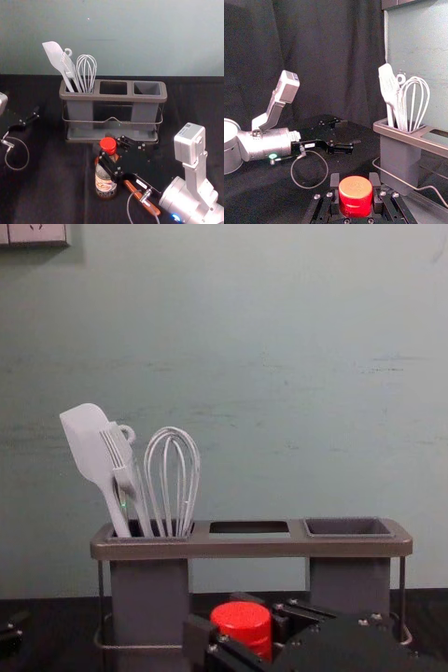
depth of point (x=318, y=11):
764 mm
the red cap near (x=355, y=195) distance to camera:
131 mm
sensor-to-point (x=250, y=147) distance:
335 mm
